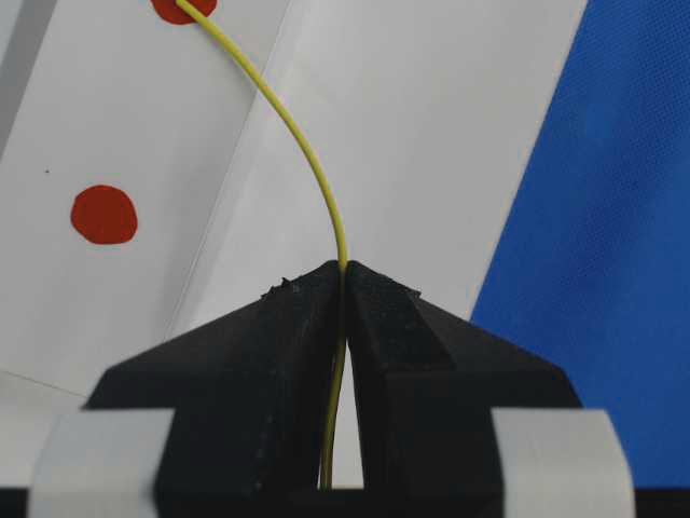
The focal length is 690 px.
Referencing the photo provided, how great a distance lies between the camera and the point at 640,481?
237 mm

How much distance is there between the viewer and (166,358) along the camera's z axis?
0.083 metres

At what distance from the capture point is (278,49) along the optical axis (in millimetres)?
183

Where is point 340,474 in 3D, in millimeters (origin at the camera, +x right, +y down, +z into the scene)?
(2, 69, 215)

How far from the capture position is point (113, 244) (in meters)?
0.178

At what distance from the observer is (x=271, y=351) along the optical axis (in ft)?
0.283

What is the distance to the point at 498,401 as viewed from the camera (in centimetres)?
7.1

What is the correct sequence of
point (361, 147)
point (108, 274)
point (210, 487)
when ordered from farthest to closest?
point (361, 147) → point (108, 274) → point (210, 487)

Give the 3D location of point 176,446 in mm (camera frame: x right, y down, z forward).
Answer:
(-15, 18, 65)

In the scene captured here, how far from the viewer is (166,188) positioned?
0.179 metres

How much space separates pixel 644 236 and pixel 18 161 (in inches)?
7.62

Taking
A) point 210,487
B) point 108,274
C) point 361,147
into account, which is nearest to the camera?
point 210,487

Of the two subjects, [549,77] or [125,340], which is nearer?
[125,340]

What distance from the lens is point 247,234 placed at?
20.4 centimetres

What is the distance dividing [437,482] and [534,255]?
6.86 inches

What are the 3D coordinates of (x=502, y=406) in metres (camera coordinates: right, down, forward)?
(0.018, 0.016, 0.071)

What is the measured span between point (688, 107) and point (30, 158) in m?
0.204

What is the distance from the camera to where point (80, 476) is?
0.063m

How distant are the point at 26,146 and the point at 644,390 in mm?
208

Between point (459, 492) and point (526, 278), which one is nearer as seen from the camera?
point (459, 492)

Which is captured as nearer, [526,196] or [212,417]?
[212,417]

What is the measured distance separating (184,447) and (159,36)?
134mm

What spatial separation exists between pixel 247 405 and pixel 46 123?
0.425ft
